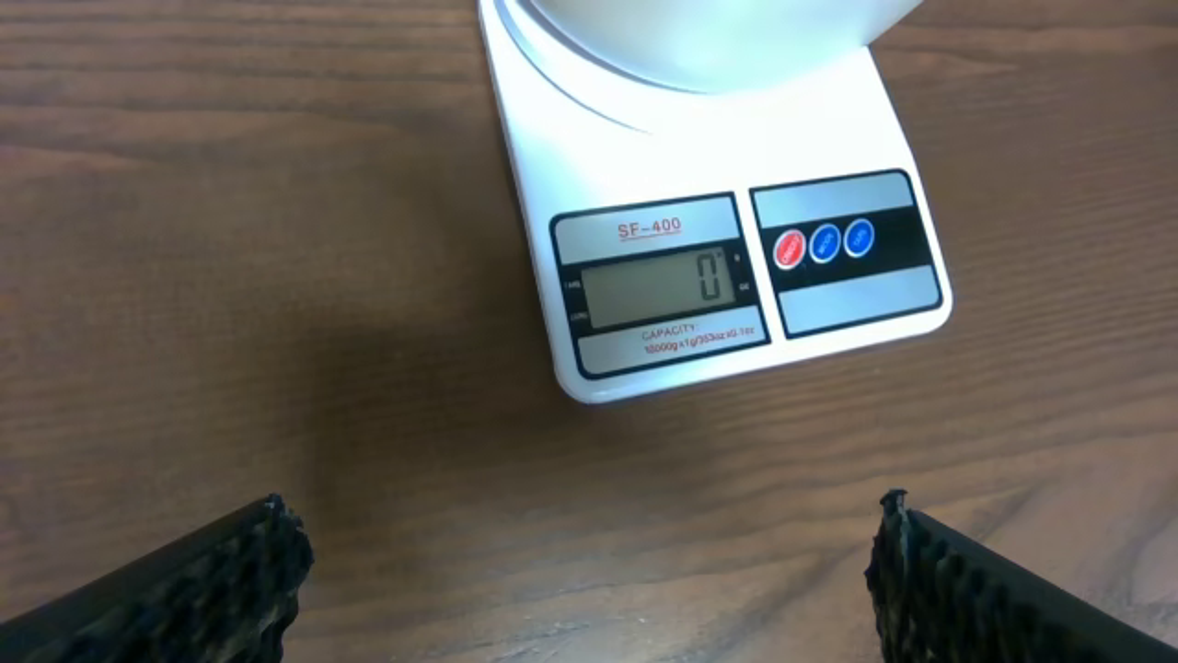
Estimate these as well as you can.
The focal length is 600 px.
Q1. Please provide the camera-relative position of the display as an (x, y, z) triple in meters, using the convention x right, y down, z forward.
A1. 0.027, -0.016, 0.202

Q2. Give me the signed offset of the red button from the camera along each of the axes x right, y down, z forward, in meters.
A2. 0.071, -0.032, 0.213

